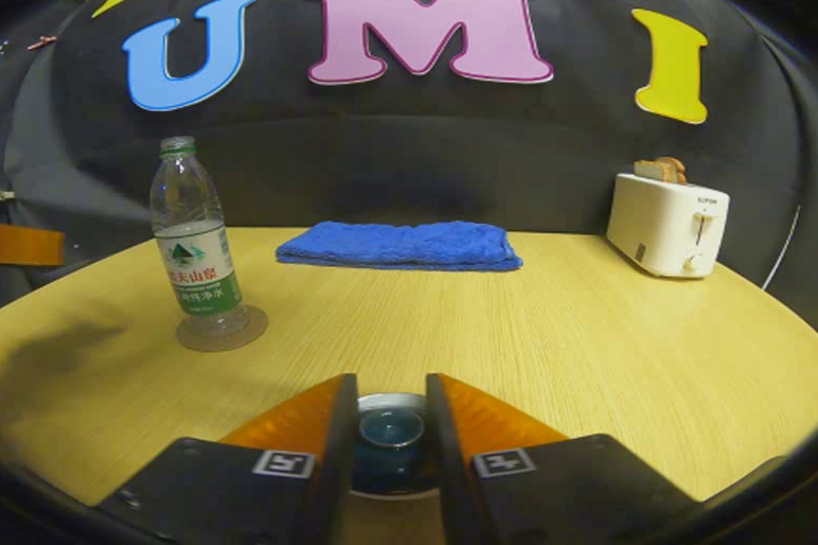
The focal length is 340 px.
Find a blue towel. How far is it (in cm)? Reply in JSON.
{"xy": [456, 246], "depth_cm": 52.4}
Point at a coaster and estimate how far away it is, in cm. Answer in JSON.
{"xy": [197, 341], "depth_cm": 29.0}
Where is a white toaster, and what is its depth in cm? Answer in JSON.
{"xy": [668, 217], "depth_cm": 37.3}
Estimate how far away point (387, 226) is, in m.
0.632
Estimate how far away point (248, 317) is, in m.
0.346
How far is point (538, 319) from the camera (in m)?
0.341
